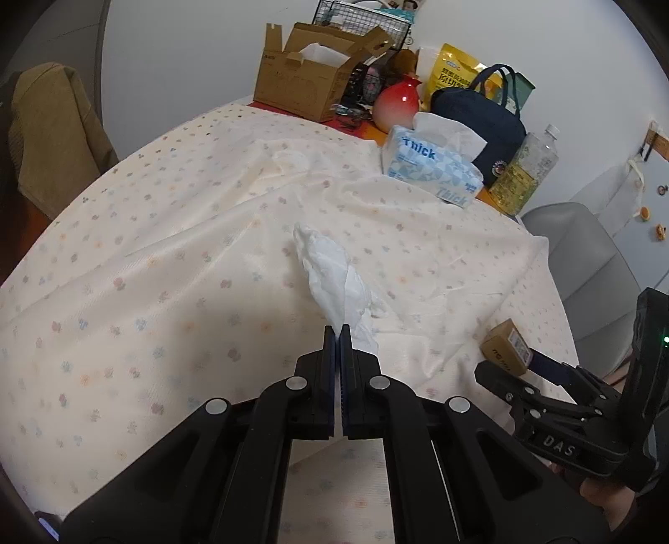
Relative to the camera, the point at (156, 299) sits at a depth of 12.9 cm.
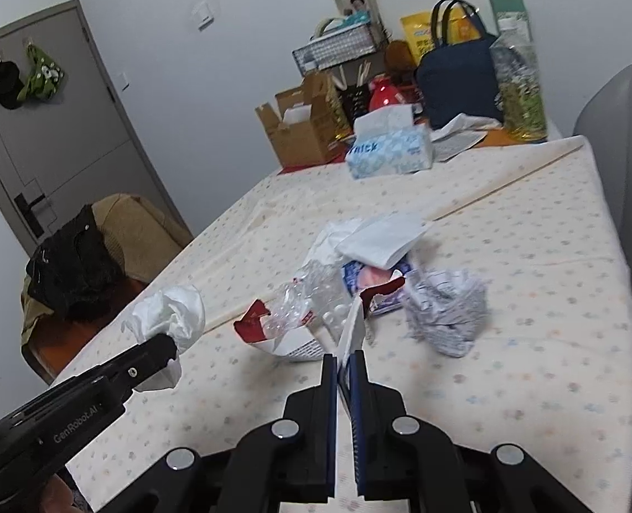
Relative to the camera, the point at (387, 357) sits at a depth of 26.5 cm.
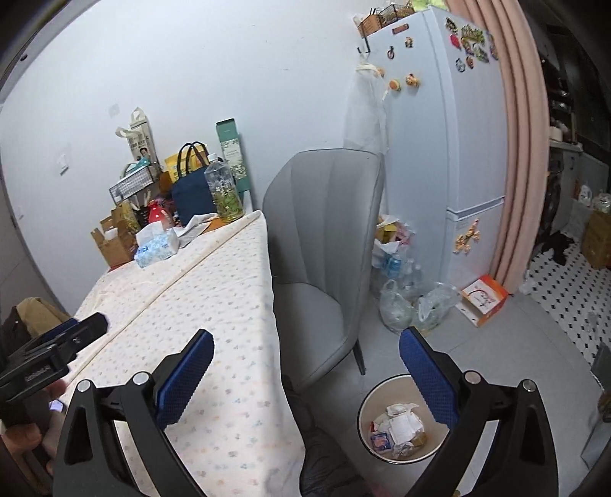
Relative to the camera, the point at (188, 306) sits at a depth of 41.5 cm.
